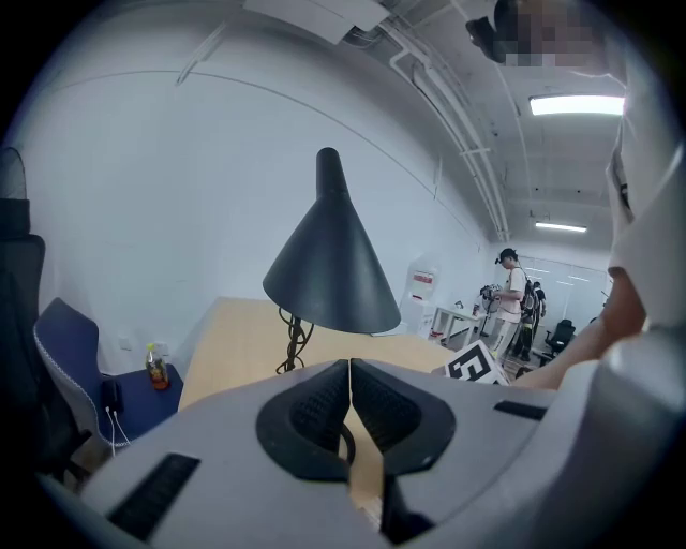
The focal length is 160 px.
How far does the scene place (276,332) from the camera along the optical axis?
589mm

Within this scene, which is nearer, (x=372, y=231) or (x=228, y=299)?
(x=228, y=299)

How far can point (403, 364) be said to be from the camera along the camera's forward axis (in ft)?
1.835

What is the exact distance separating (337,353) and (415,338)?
1.741 ft

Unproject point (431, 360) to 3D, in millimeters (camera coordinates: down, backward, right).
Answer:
(370, -611, 368)

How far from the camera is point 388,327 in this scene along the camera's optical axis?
12.5 centimetres

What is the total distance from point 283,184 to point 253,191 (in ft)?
0.612

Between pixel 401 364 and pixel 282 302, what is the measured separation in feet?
1.962

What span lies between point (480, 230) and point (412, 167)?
9.643 feet

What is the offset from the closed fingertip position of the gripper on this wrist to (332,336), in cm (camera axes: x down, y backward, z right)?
(21.2, -57.6, -7.0)

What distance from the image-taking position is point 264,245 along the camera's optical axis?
896 millimetres

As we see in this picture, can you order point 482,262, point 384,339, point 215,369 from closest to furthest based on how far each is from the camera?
point 215,369, point 384,339, point 482,262

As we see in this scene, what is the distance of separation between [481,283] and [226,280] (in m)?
5.524

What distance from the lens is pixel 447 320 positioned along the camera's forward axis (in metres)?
2.613

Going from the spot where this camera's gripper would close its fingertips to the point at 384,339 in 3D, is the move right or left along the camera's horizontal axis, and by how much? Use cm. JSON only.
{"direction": "right", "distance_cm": 17.8}

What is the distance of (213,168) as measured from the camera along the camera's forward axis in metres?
0.645

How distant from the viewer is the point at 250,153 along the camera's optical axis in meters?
0.731

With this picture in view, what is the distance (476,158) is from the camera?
152.7 centimetres

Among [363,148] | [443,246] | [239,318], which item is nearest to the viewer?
[239,318]

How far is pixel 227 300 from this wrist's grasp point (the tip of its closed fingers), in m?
0.934

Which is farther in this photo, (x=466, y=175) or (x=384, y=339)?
(x=466, y=175)

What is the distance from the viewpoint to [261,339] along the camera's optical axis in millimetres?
514

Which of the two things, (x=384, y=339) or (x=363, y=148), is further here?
(x=363, y=148)

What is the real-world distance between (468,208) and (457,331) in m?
2.636

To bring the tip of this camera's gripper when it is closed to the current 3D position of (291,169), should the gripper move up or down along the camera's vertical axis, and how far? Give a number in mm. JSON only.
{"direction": "up", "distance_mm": 728}

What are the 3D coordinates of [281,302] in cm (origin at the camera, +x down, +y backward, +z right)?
(2.1, -11.8, -5.0)

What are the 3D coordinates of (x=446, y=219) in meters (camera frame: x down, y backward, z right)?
(-0.814, -2.026, 1.419)
